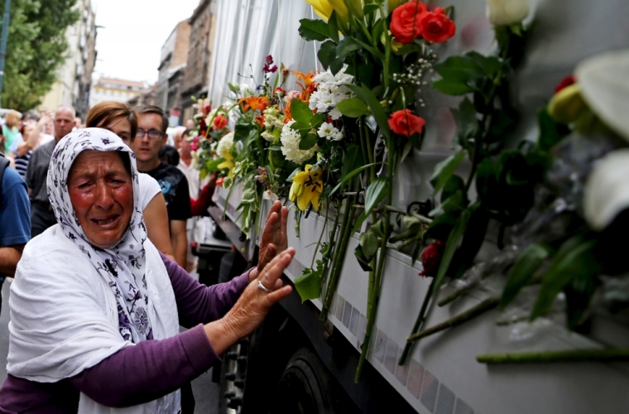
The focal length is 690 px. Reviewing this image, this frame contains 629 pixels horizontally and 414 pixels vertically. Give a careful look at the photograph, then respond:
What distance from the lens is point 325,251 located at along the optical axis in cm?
240

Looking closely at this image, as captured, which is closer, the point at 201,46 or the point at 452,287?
the point at 452,287

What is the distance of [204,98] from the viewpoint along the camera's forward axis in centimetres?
736

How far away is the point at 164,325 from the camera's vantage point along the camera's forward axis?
2.56 meters

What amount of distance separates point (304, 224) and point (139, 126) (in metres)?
2.19

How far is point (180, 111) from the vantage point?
58.9 m

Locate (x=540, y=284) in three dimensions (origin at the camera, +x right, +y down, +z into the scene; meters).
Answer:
(0.37, 0.13, 1.13)

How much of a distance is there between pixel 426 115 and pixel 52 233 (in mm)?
1364

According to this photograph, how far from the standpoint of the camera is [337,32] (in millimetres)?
2125

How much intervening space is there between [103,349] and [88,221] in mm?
531

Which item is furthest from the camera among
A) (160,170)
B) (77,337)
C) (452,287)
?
(160,170)

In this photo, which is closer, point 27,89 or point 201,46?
point 27,89

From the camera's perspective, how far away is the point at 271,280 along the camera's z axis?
80.7 inches

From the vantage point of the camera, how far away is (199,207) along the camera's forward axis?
22.1 ft

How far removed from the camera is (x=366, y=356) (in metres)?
1.96

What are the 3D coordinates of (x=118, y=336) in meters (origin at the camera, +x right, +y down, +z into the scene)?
(-0.61, 0.40, 2.14)

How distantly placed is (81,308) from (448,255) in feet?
4.04

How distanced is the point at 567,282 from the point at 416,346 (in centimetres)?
65

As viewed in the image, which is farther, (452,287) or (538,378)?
(452,287)

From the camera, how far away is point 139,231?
2551 millimetres

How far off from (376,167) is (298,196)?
597 millimetres

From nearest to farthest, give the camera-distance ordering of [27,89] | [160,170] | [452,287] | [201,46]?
[452,287] < [160,170] < [27,89] < [201,46]

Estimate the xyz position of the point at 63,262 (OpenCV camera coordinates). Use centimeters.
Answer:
(-80, 18, 220)
